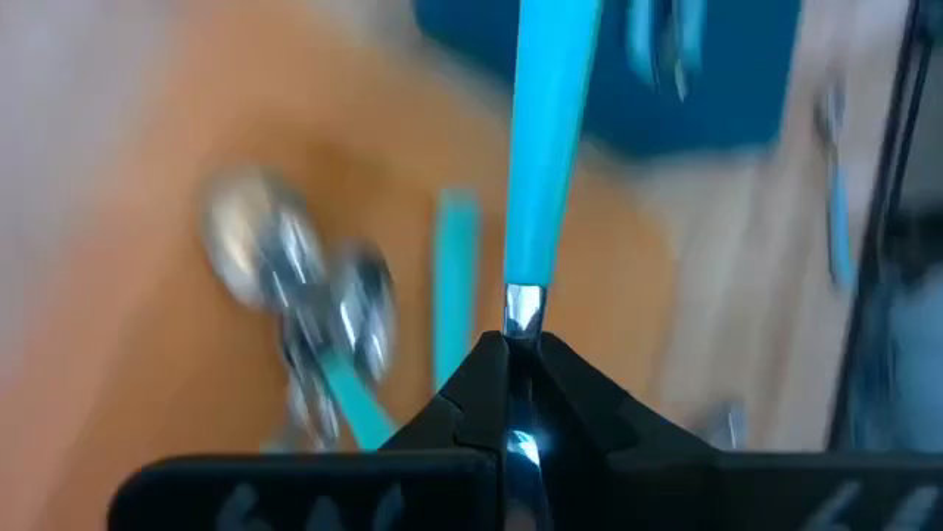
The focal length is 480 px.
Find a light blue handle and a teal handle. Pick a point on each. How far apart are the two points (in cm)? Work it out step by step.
Light blue handle: at (372, 425), depth ≈ 18.9 cm
Teal handle: at (460, 219), depth ≈ 22.4 cm
Offset in the image plane ≈ 9.2 cm
Depth offset = 22.4 − 18.9 = 3.5 cm
Total distance = √(offset in the image plane² + depth offset²) = √(9.2² + 3.5²) = 9.8 cm
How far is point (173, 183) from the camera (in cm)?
17.3
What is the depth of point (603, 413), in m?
0.068
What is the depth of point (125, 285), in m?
0.165
